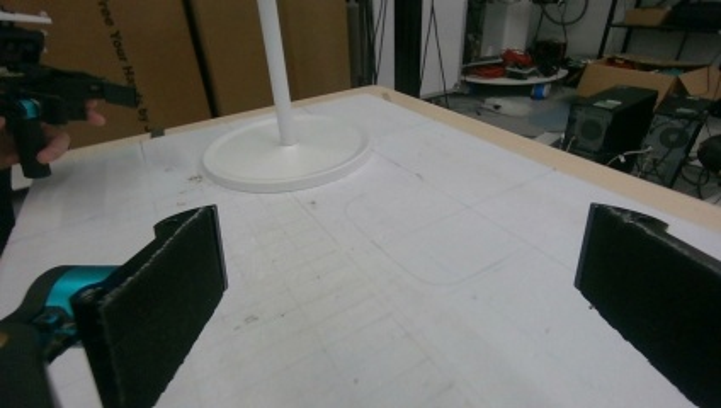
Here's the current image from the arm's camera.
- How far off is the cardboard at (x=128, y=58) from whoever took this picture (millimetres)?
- 1630 millimetres.
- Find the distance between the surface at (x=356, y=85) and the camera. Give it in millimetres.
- 2342 millimetres.
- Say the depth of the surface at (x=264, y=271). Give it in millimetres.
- 280 millimetres.
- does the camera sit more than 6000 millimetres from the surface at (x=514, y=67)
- No.
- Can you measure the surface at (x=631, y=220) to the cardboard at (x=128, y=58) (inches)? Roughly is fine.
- 79 inches.
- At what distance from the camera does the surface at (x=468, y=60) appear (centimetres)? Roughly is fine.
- 283 centimetres.
